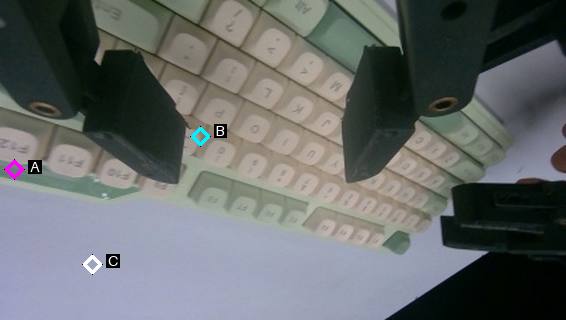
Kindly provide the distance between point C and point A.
13.2cm.
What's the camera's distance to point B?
13.5cm.
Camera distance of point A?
12.4cm.
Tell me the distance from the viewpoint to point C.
22.5cm.
